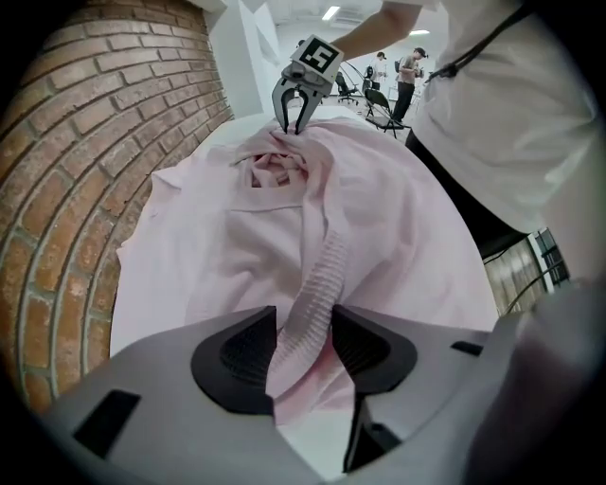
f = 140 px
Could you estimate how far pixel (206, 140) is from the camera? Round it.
It's 41 cm away.
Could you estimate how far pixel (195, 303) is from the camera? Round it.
It's 13 cm away.
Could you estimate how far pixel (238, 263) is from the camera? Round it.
It's 14 cm away.
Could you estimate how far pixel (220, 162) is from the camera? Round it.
It's 26 cm away.
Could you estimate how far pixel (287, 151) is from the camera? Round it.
It's 22 cm away.
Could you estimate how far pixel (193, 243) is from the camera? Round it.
It's 16 cm away.
